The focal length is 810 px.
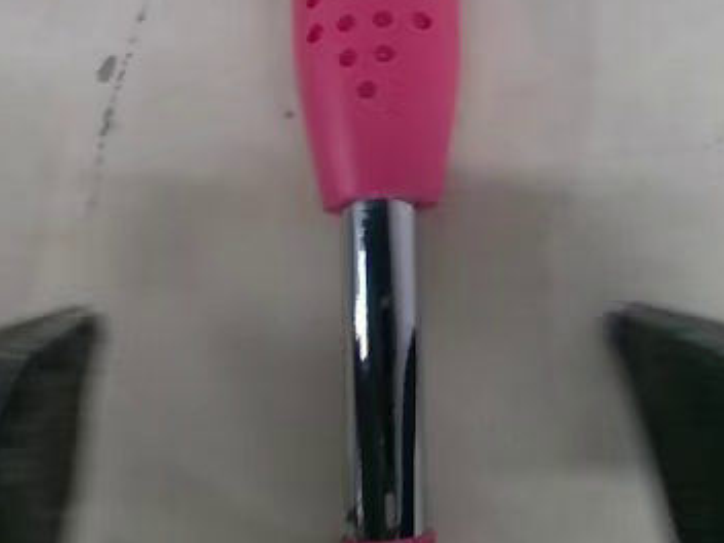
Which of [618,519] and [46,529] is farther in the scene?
[618,519]

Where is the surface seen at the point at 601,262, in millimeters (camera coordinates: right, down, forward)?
(30, -1, 106)

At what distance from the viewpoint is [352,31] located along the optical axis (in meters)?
0.102

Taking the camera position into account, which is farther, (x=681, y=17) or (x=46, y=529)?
(x=681, y=17)

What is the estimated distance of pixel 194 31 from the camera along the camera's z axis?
0.370ft

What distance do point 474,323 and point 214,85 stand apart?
48 millimetres

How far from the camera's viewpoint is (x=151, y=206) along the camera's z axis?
0.109 metres

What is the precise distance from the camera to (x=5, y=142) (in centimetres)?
11.1

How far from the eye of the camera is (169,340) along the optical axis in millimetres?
105

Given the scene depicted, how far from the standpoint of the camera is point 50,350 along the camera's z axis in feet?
0.268

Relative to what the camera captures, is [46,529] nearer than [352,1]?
Yes

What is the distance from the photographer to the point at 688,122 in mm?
110

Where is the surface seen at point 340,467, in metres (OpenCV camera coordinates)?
(-0.003, 0.025, 0.102)

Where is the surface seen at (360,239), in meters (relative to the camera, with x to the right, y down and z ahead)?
(0.000, -0.004, 0.101)

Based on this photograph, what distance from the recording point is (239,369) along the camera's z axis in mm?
104

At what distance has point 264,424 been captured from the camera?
0.103 metres

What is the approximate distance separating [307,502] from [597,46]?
2.82 inches

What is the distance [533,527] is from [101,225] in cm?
6.9

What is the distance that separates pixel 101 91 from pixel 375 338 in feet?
0.175
